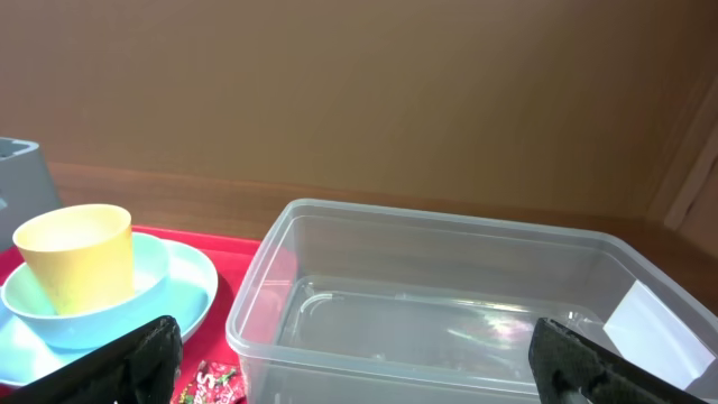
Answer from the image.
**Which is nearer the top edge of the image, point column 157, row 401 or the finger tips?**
The finger tips.

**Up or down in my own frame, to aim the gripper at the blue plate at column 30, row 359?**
Down.

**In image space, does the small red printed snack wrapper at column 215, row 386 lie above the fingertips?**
No.

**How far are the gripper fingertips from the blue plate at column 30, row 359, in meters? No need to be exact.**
0.32 meters.

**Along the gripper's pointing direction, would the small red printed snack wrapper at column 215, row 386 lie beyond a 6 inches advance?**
No.

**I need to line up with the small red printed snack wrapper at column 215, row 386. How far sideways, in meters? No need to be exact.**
Left by 0.10 meters.

